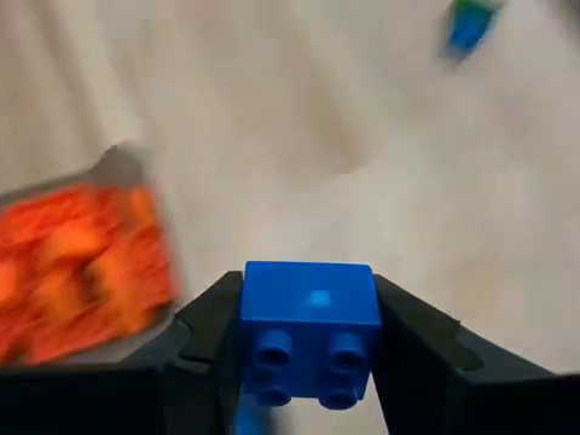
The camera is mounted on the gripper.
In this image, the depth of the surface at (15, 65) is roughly 38.3cm.
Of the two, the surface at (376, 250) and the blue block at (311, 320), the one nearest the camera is the blue block at (311, 320).
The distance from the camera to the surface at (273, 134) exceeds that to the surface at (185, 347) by 32.8cm.
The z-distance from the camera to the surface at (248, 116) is 39.3cm.
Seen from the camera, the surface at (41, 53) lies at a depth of 38.9cm.
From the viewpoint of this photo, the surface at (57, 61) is 38.9cm away.
